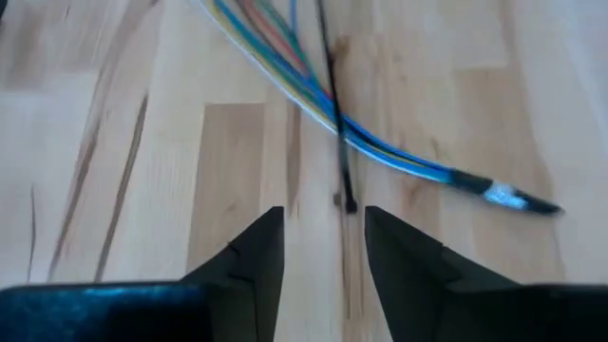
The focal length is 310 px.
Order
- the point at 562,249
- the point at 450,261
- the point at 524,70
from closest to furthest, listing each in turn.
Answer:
1. the point at 450,261
2. the point at 562,249
3. the point at 524,70

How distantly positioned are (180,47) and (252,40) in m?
0.056

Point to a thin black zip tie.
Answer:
(347, 180)

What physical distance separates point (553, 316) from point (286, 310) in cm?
15.8

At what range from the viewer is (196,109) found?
0.220 metres

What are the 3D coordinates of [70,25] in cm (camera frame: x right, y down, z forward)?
(-18.9, -11.9, 25.0)

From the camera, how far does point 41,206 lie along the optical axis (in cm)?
20.4

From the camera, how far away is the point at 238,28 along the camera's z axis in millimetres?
240

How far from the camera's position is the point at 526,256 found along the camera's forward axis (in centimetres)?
17.9

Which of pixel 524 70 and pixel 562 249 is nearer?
pixel 562 249

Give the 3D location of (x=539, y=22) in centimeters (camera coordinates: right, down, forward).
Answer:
(17.7, -11.0, 22.7)

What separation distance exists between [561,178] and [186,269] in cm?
24.1

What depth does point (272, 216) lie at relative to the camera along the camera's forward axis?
91 mm

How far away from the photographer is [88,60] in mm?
238

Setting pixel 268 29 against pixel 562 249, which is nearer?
pixel 562 249

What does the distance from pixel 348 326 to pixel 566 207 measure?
0.496 ft

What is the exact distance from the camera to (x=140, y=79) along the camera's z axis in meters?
0.231

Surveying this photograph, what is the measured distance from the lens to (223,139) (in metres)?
0.212
